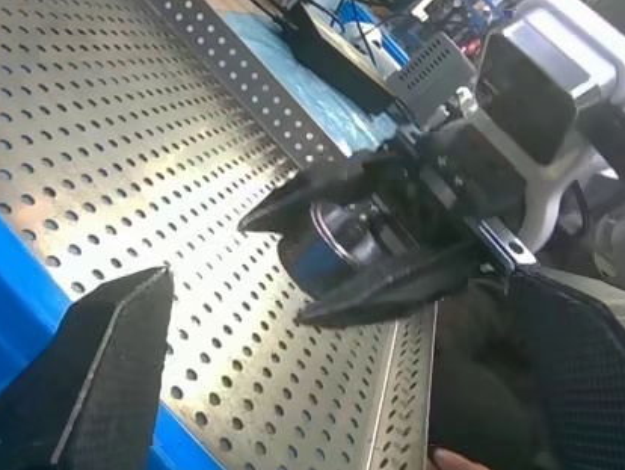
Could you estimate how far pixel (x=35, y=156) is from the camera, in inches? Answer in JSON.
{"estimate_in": 11.1}

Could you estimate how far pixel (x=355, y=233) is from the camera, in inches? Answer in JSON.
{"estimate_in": 8.5}

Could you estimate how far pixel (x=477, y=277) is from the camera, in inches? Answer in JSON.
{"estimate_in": 9.2}

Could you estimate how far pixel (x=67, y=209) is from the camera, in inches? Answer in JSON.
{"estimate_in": 10.8}

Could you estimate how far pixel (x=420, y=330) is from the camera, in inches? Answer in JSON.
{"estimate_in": 17.6}

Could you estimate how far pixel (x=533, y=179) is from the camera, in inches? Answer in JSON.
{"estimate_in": 8.6}

